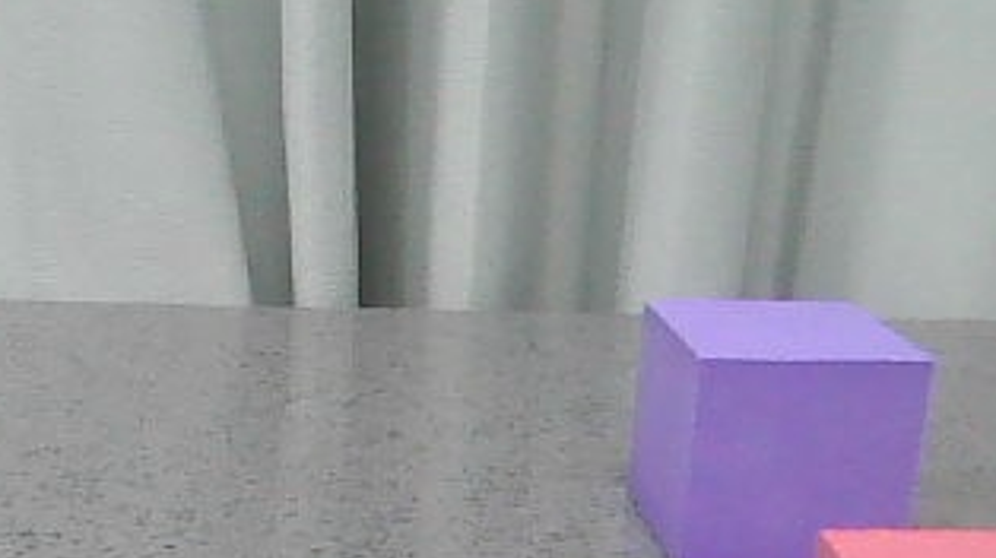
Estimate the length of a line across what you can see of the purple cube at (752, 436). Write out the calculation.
True size: about 7.9 cm
Endpoints: (636, 433), (921, 442)
Size in pixels = sqrt((921 - 636)^2 + (442 - 433)^2) = 285 px
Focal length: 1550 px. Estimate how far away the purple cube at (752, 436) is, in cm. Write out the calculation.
Distance from the camera = focal length * true size / size in pixels = 1550 * 7.9 / 285 = 43.0 cm
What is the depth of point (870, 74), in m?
0.67
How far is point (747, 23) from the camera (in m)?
0.64
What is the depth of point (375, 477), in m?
0.47
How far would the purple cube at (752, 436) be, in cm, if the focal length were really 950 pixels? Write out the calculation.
Distance from the camera = focal length * true size / size in pixels = 950 * 7.9 / 285 = 26.3 cm
